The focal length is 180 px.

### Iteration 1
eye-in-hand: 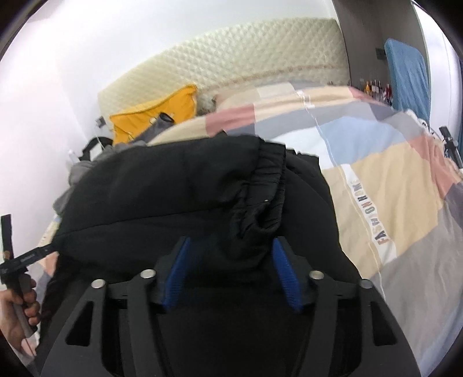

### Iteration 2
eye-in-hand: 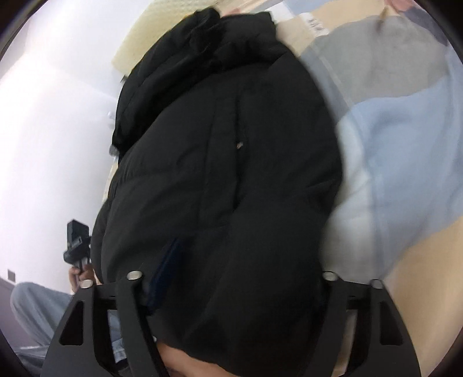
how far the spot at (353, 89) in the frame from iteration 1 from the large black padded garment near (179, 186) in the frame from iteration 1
856 millimeters.
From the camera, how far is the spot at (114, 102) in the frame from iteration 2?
1430 millimeters.
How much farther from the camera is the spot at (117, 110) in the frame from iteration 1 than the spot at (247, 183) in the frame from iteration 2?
855 millimeters.
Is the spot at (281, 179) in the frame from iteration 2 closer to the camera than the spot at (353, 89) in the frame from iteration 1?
Yes.
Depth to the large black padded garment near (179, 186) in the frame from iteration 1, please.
154 millimeters.
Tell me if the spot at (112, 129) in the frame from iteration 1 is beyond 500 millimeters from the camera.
Yes.
